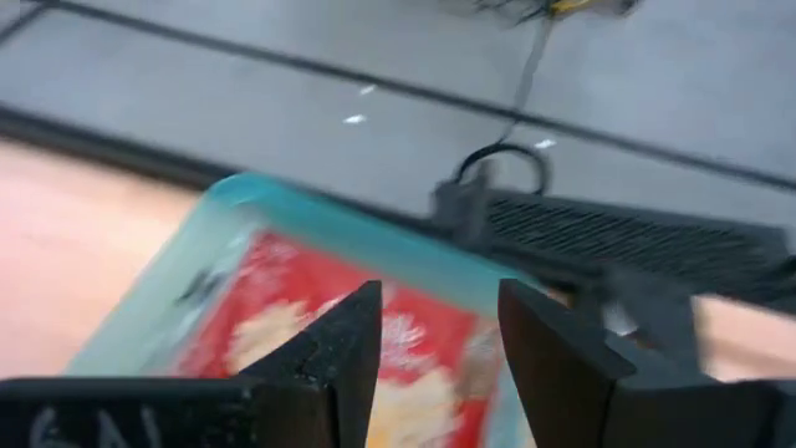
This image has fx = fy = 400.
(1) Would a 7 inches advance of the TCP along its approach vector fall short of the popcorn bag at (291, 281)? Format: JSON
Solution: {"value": false}
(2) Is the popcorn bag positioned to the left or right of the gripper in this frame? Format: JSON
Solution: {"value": "left"}
